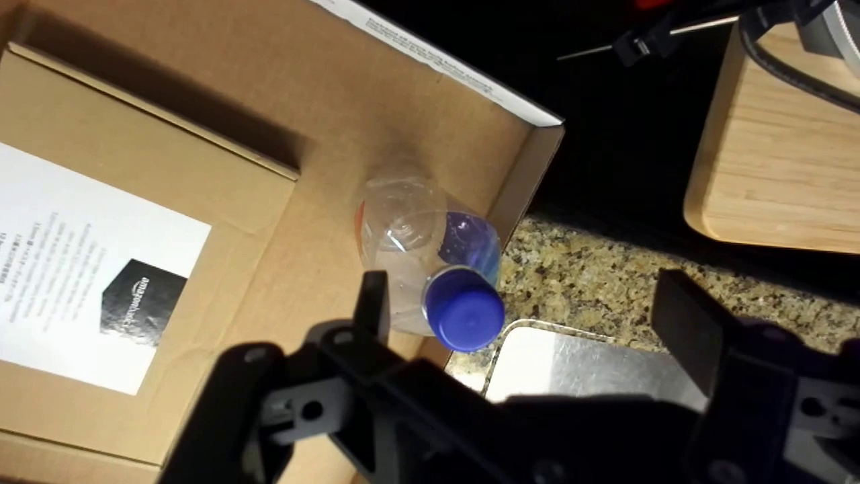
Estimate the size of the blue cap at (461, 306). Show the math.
Real span ≈ 3.4 cm
Edge pixels: (442, 273), (485, 346)
Span in pixels = √((485 − 442)² + (346 − 273)²) = 85 px
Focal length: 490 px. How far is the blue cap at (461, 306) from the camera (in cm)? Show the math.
Depth = focal length × real span ÷ span in pixels = 490 × 3.4 ÷ 85 = 19.6 cm
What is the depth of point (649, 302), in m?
0.443
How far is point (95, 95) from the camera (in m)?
0.275
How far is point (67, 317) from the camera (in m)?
0.303
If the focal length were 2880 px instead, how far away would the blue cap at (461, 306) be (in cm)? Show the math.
Depth = focal length × real span ÷ span in pixels = 2880 × 3.4 ÷ 85 = 115.2 cm
